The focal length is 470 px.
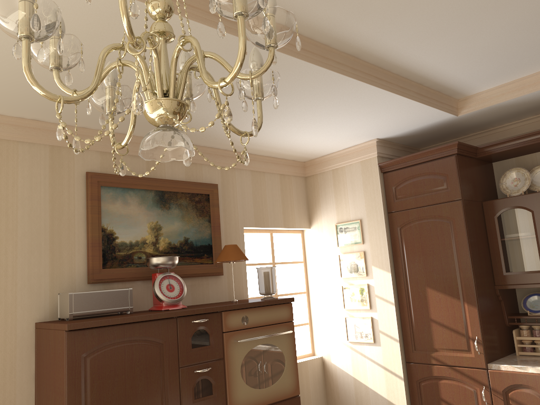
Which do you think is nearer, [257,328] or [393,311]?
[257,328]

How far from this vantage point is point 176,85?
3.16 feet

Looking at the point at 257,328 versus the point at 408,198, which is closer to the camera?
the point at 257,328

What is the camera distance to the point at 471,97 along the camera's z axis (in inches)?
125

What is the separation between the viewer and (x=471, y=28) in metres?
2.27

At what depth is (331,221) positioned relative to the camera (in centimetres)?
401

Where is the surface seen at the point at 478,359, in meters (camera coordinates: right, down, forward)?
(1.36, 1.03, 3.05)

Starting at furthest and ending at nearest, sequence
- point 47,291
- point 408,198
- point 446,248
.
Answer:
point 408,198 → point 446,248 → point 47,291

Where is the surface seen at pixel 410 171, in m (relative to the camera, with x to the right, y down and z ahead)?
(1.05, -0.23, 3.50)

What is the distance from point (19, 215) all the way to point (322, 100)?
1847mm

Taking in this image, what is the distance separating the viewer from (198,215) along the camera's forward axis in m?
3.39

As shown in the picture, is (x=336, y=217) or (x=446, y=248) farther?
(x=336, y=217)

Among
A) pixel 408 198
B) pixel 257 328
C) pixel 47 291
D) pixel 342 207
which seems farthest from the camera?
pixel 342 207

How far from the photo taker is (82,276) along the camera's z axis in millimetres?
2785

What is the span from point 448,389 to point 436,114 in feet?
6.18

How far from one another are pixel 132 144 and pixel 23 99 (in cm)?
80

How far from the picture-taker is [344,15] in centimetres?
207

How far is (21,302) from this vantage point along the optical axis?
8.36ft

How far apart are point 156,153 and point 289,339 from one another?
2.50 metres

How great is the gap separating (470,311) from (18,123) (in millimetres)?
3041

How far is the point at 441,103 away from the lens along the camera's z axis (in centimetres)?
310

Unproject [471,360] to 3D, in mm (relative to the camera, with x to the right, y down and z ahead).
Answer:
(1329, 1043, 3088)

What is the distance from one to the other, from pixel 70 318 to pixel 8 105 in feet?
3.87
